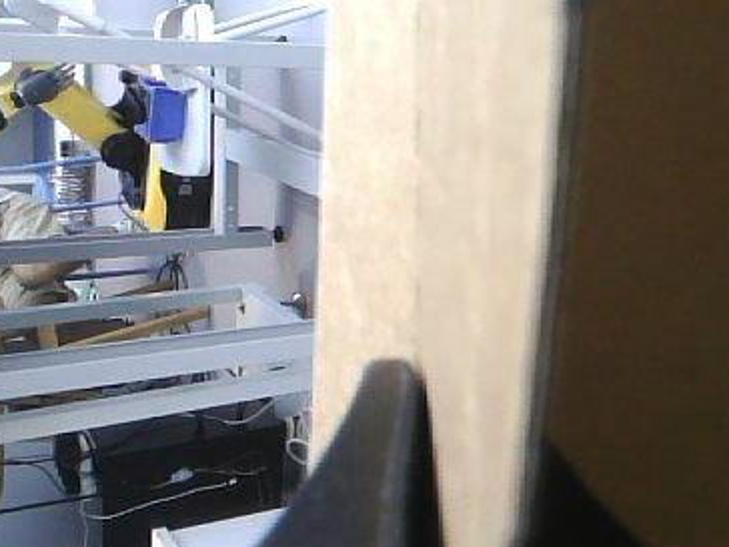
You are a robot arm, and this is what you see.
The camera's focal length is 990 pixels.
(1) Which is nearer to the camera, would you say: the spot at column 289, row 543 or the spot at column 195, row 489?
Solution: The spot at column 289, row 543
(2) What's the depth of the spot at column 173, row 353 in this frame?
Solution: Approx. 1.57m
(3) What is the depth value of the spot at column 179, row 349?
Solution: Approx. 1.57m
